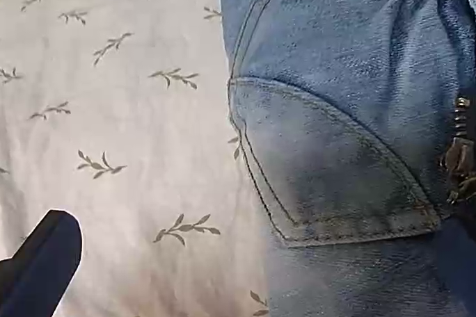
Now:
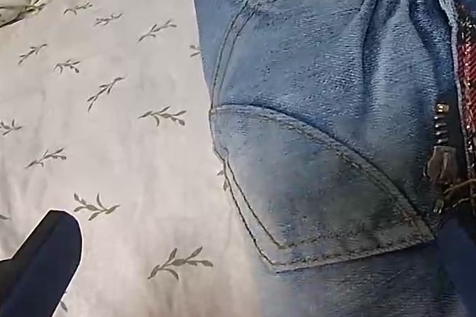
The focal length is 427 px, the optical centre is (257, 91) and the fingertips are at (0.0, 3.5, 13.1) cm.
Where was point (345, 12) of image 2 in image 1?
out of view
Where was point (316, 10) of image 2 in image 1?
out of view
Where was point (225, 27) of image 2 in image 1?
out of view
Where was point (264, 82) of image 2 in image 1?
[289, 58]
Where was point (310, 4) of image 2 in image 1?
out of view
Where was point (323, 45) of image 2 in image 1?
[351, 28]
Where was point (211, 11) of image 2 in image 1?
out of view
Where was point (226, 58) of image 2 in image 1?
[251, 29]
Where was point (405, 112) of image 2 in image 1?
[426, 103]
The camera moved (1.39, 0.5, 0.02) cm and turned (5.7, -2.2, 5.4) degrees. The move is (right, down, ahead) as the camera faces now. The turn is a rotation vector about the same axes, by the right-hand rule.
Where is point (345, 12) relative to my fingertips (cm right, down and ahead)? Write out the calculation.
Same point in image 1: out of view, so can't triangulate
Depth ≈ 14.3 cm
Right of the camera = (x − centre x) × depth ÷ focal length = (345 − 257) × 14.3 ÷ 427 = 2.9 cm
Down from the camera = (y − centre y) × depth ÷ focal length = (12 − 91) × 14.3 ÷ 427 = -2.6 cm
From the fingertips = (right, down, depth) − fingertips = (2.9, -2.6, 14.3) − (0.0, 3.5, 13.1) = (2.9, -6.1, 1.2) cm
Between the fingers? no
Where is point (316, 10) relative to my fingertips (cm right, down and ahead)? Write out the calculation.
Same point in image 1: out of view, so can't triangulate
Depth ≈ 14.8 cm
Right of the camera = (x − centre x) × depth ÷ focal length = (316 − 257) × 14.8 ÷ 427 = 2.0 cm
Down from the camera = (y − centre y) × depth ÷ focal length = (10 − 91) × 14.8 ÷ 427 = -2.8 cm
From the fingertips = (right, down, depth) − fingertips = (2.0, -2.8, 14.8) − (0.0, 3.5, 13.1) = (2.0, -6.3, 1.7) cm
Between the fingers? no
